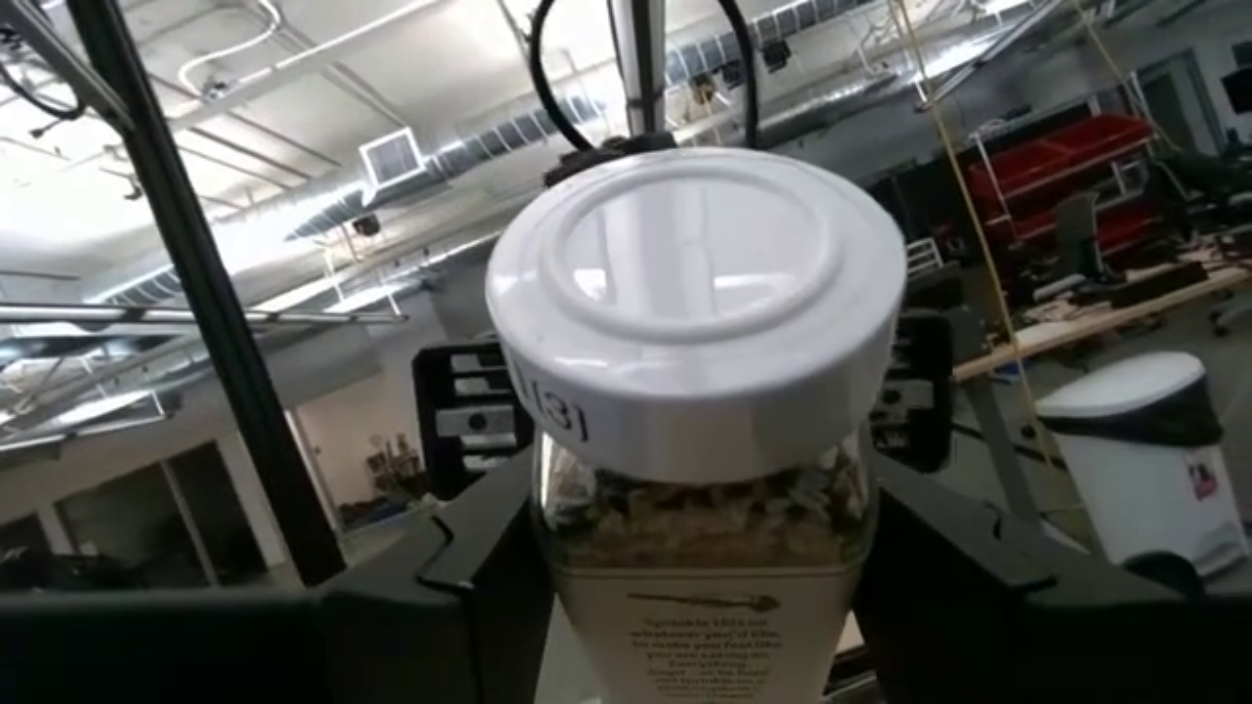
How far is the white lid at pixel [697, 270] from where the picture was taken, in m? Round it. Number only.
0.07
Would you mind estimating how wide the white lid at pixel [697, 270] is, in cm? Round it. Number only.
4
